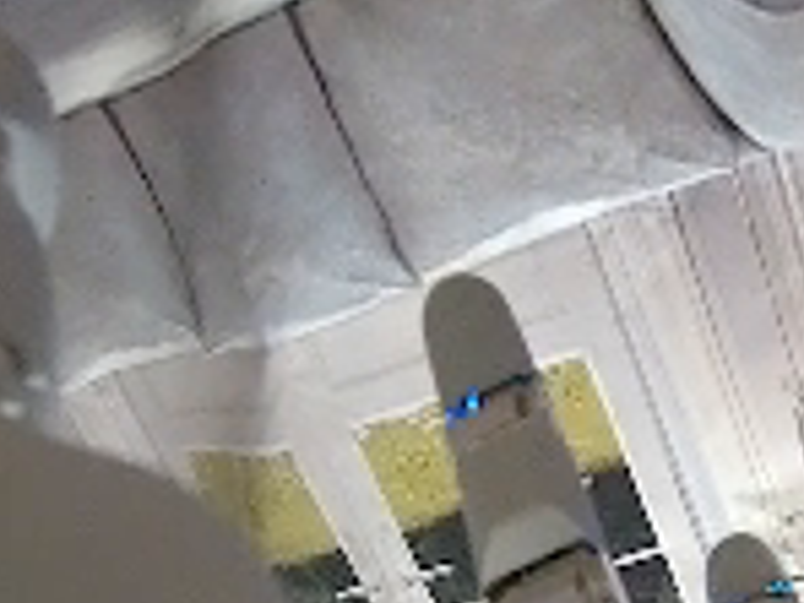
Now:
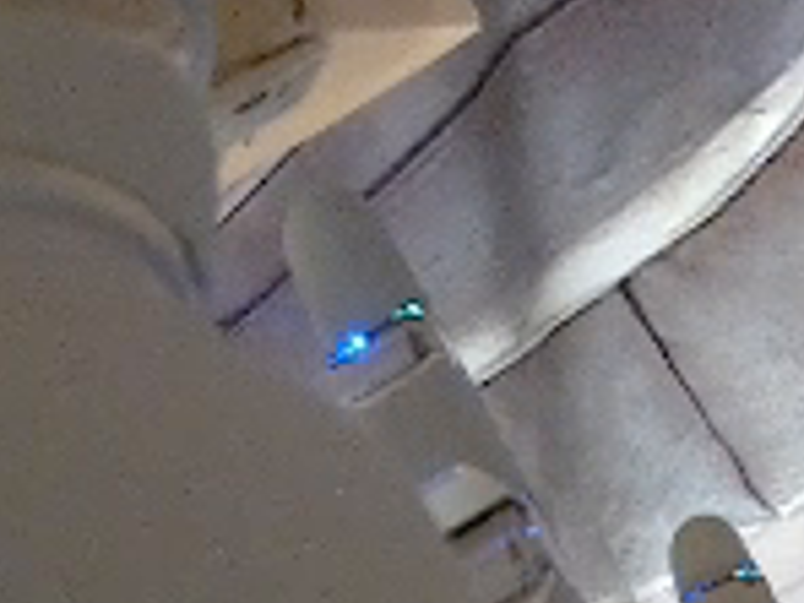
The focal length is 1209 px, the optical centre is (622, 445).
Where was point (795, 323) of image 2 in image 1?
[459, 87]
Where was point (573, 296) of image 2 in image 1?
[235, 7]
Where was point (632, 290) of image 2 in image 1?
[298, 15]
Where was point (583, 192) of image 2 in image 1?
out of view
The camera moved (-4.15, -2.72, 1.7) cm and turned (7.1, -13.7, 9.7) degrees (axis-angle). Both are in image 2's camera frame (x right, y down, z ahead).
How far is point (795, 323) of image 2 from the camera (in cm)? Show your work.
In image 1: (459, 87)
Lens distortion: small, but non-square pixels can throw off triangulation
Depth: about 61.6 cm
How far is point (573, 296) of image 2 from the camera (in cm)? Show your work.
In image 1: (235, 7)
Lens distortion: small, but non-square pixels can throw off triangulation
Depth: about 64.6 cm
